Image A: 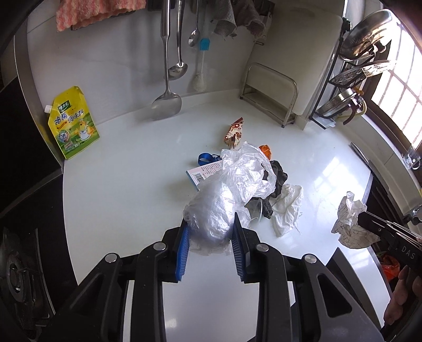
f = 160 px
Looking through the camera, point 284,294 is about 0.045 meters away.
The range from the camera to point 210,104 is 0.537 meters.
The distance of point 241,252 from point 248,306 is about 0.207 meters.
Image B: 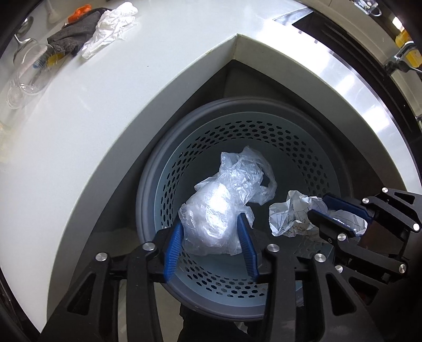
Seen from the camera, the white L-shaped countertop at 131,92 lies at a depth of 0.091 meters.
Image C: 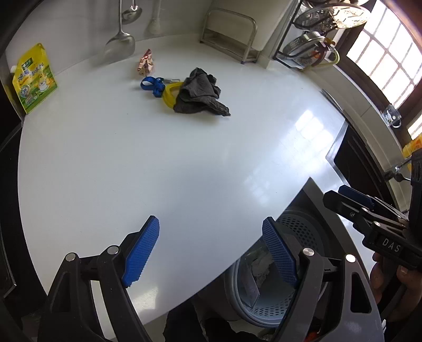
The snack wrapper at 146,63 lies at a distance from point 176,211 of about 0.321 meters.
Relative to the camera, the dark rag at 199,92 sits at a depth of 0.252 meters.
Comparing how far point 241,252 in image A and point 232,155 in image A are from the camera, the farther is point 232,155 in image A.
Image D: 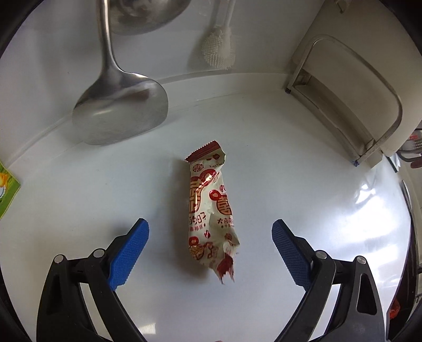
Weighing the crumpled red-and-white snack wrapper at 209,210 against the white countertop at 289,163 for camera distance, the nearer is the crumpled red-and-white snack wrapper.
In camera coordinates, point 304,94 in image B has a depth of 0.136 meters.
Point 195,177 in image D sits 0.137 meters from the camera.
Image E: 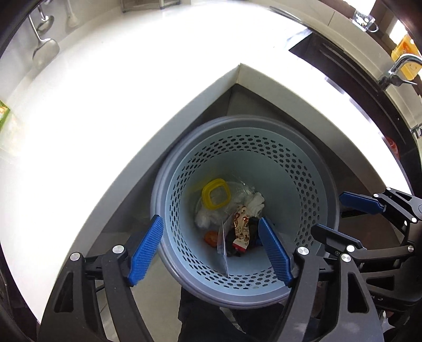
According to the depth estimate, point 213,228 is 0.402 meters from the camera.
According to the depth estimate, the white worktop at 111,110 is 0.133 meters from the camera.
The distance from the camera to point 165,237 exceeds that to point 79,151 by 0.056 meters.
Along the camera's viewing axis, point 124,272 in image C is 0.061 meters out.
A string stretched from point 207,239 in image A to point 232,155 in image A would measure 0.078 meters.
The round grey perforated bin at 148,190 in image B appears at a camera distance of 0.146 meters.
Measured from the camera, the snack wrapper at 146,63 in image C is 0.275 meters away.
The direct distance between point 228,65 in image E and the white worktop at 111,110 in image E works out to 0.143 meters.
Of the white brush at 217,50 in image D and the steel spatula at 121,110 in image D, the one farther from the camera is the white brush.
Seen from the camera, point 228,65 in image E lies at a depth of 0.161 meters.
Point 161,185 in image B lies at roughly 0.171 meters from the camera.
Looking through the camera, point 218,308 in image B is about 0.133 meters away.
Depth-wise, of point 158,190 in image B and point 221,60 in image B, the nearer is point 221,60 in image B.
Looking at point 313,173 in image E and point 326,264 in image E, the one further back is point 313,173 in image E.
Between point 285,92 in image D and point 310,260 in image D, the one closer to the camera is point 310,260 in image D.
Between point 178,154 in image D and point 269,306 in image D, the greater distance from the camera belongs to point 178,154 in image D.
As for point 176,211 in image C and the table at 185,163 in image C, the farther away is the table at 185,163 in image C.
